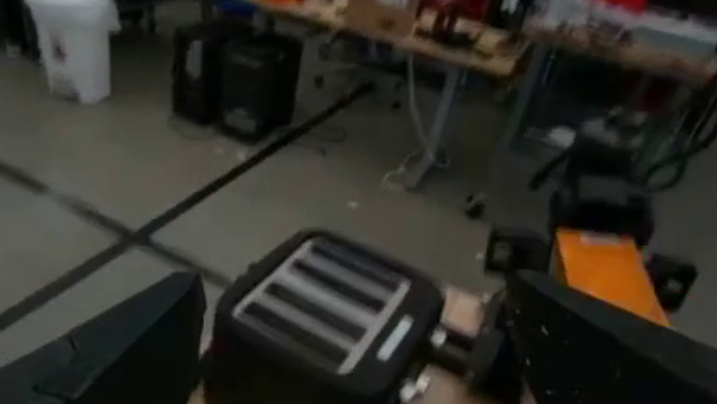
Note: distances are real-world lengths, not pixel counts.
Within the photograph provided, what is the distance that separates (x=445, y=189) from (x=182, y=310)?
9.577 feet

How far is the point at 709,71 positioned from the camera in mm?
2183

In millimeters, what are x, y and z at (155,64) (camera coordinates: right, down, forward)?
(-1371, -926, 3573)

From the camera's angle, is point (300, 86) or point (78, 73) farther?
point (300, 86)

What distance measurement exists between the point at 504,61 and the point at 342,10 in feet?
2.789

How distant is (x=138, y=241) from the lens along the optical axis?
210.6 centimetres

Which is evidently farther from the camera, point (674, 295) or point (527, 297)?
point (674, 295)

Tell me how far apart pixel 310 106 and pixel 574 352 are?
11.512ft

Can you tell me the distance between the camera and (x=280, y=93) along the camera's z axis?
2.996 metres

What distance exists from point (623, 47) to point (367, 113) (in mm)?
1676

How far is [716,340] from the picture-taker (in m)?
2.371

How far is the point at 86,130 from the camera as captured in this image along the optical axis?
2.731 m

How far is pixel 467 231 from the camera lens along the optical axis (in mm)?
2648

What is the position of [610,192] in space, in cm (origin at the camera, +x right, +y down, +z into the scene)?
(23.2, -0.9, 52.4)

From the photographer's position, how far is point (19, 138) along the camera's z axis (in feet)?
8.338

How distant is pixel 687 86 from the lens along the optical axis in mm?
2236

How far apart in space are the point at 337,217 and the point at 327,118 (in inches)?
42.91

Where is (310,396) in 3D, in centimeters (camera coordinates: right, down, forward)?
(-5.0, 20.0, 55.8)

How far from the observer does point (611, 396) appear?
79 millimetres

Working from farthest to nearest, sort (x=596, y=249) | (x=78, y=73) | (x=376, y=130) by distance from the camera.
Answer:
(x=376, y=130) → (x=78, y=73) → (x=596, y=249)

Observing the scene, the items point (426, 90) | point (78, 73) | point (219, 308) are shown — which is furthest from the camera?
point (426, 90)

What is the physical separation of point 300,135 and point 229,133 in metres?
0.412

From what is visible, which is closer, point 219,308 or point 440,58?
point 219,308
